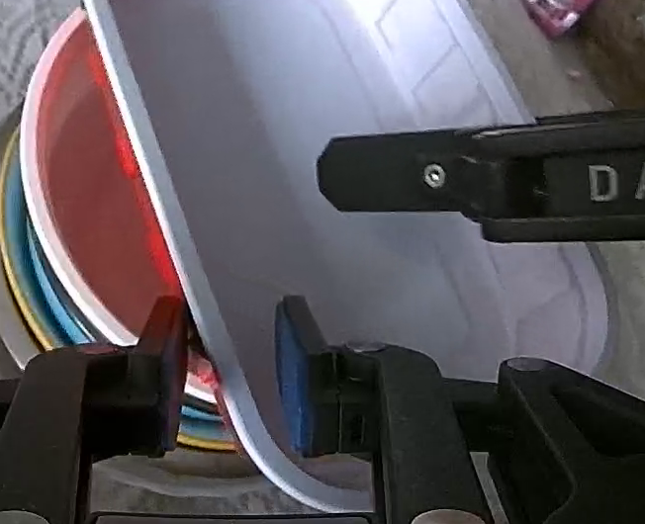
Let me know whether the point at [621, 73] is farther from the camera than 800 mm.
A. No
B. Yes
A

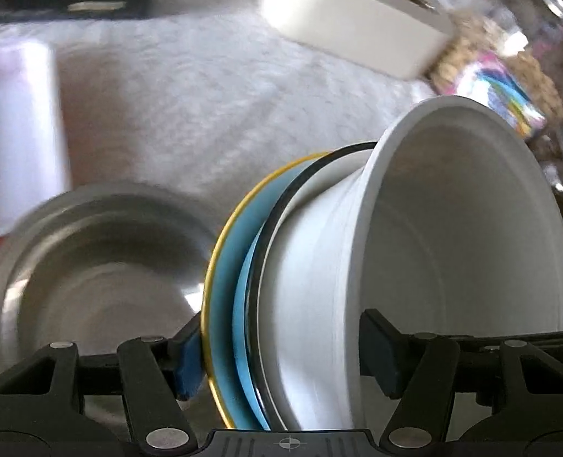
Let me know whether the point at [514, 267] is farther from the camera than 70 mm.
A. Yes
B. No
A

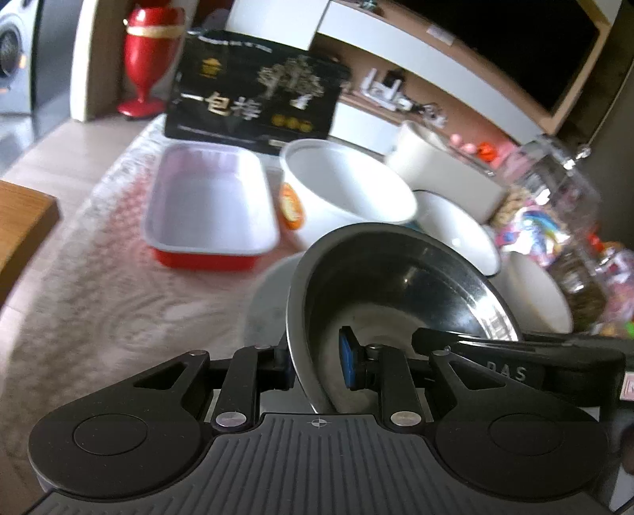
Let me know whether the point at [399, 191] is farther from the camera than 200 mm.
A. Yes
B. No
A

